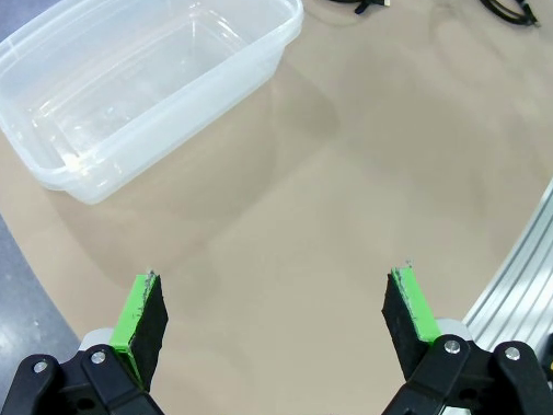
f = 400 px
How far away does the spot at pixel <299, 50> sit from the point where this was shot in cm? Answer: approx. 52.2 centimetres
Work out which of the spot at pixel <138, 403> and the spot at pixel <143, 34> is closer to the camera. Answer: the spot at pixel <138, 403>
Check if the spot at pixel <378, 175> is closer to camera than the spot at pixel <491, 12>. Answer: yes
